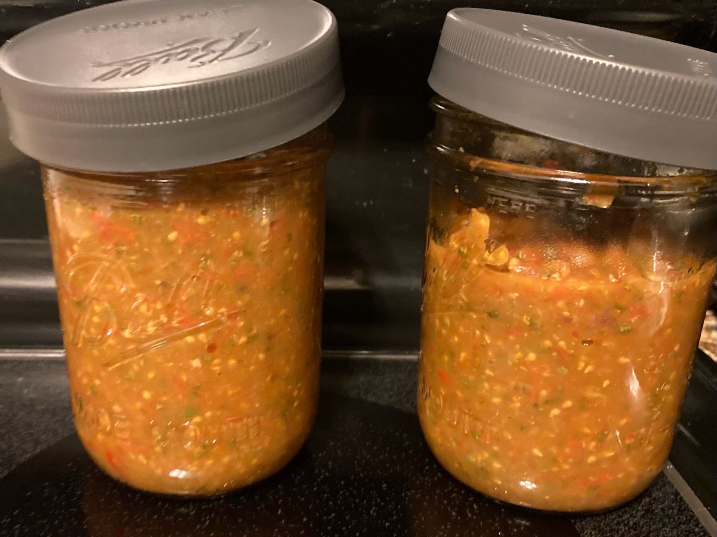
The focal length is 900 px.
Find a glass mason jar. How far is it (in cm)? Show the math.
Location: (191, 314)
Edges: (177, 492), (205, 165)
Size in pixels = sqrt((205 - 177)^2 + (492 - 165)^2) = 328 px
Physical size: about 10.4 cm
Distance = focal length * physical size / size in pixels = 900 * 10.4 / 328 = 28.5 cm
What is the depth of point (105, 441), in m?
0.300
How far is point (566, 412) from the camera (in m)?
0.289
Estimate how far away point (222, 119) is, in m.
0.252
